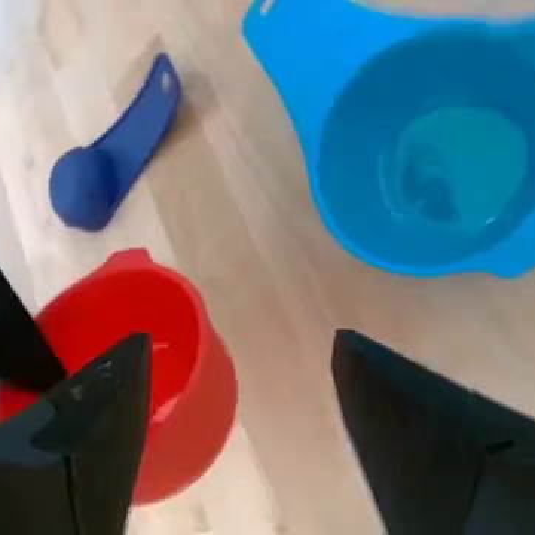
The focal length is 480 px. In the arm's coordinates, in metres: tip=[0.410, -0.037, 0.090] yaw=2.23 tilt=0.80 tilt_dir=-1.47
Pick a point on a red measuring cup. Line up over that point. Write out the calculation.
Red measuring cup: at (133, 297)
Spot straight below the gripper: (398, 330)
Gap right in the image ~ -0.069 m
Gap up in the image ~ 0.013 m
Image right, in the arm's axes = (cos(yaw), sin(yaw)) = (cos(2.23), sin(2.23)) = (-0.612, 0.790)
Image up, in the arm's axes = (-sin(yaw), cos(yaw)) = (-0.790, -0.612)
Move = gap right * image right + gap up * image up = -0.069 * (-0.612, 0.790) + 0.013 * (-0.790, -0.612) = (0.032, -0.062) m
Goal = tip + move = (0.410, -0.037) + (0.032, -0.062) = (0.442, -0.099) m
Length of the move = sqrt(0.032**2 + (-0.062)**2) = 0.070 m
Lined up before moving (within 0.02 m)? 0.070 >= 0.02, so no
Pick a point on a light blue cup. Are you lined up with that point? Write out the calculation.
Light blue cup: at (430, 98)
Spot straight below the gripper: (398, 330)
Gap right in the image ~ 0.020 m
Gap up in the image ~ 0.077 m
Image right, in the arm's axes = (cos(yaw), sin(yaw)) = (cos(2.23), sin(2.23)) = (-0.612, 0.790)
Image up, in the arm's axes = (-sin(yaw), cos(yaw)) = (-0.790, -0.612)
Move = gap right * image right + gap up * image up = 0.020 * (-0.612, 0.790) + 0.077 * (-0.790, -0.612) = (-0.073, -0.031) m
Goal = tip + move = (0.410, -0.037) + (-0.073, -0.031) = (0.337, -0.068) m
Length of the move = sqrt((-0.073)**2 + (-0.031)**2) = 0.079 m
Lined up (within 0.02 m)? 0.079 >= 0.02, so no
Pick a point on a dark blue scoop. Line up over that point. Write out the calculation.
Dark blue scoop: at (97, 171)
Spot straight below the gripper: (398, 330)
Gap right in the image ~ -0.165 m
Gap up in the image ~ 0.085 m
Image right, in the arm's axes = (cos(yaw), sin(yaw)) = (cos(2.23), sin(2.23)) = (-0.612, 0.790)
Image up, in the arm's axes = (-sin(yaw), cos(yaw)) = (-0.790, -0.612)
Move = gap right * image right + gap up * image up = -0.165 * (-0.612, 0.790) + 0.085 * (-0.790, -0.612) = (0.034, -0.182) m
Goal = tip + move = (0.410, -0.037) + (0.034, -0.182) = (0.444, -0.219) m
Length of the move = sqrt(0.034**2 + (-0.182)**2) = 0.185 m
Lined up before moving (within 0.02 m)? 0.185 >= 0.02, so no
